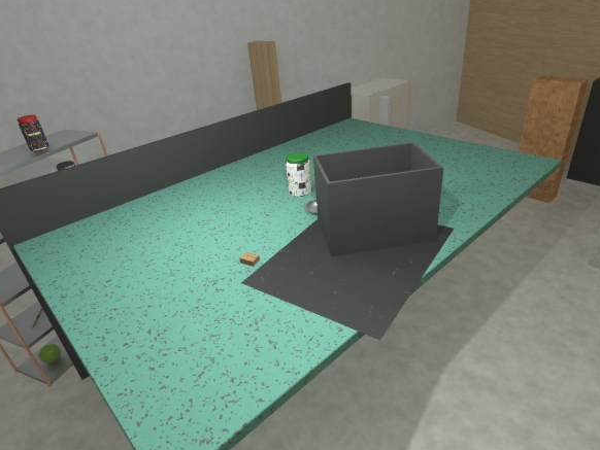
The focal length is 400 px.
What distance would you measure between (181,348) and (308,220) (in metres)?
0.576

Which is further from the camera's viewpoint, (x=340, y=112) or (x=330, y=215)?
(x=340, y=112)

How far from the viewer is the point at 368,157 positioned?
1.183 metres

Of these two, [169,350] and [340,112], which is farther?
[340,112]

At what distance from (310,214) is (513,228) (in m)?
1.544

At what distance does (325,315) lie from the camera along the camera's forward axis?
0.910m

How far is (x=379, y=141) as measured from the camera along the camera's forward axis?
185.1cm

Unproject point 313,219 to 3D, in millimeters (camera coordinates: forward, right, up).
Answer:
(1287, 45, 16)

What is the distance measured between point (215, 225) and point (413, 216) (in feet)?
2.042

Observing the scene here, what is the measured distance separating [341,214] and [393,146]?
29.4 centimetres

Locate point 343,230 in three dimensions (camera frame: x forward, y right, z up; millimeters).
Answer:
(1067, 116, -14)

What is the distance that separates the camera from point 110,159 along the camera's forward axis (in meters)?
1.425

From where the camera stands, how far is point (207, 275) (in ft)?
3.544

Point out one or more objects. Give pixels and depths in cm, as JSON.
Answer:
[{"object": "jar", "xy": [298, 174], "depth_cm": 138.6}]

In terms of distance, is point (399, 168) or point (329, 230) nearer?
point (329, 230)

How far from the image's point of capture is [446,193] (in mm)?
1366

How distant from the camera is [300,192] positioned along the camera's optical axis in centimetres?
142.0

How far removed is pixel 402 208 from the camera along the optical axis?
1060 millimetres
